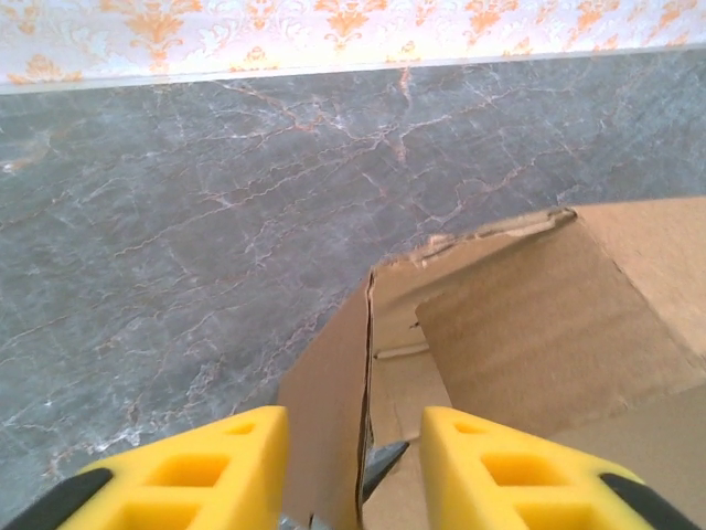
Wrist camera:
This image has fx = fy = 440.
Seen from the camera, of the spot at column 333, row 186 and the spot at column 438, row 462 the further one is the spot at column 333, row 186.
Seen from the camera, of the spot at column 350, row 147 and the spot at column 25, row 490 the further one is the spot at column 350, row 147.
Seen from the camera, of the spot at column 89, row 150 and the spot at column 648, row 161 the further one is the spot at column 648, row 161.
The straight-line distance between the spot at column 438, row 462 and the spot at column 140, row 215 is 225 mm.
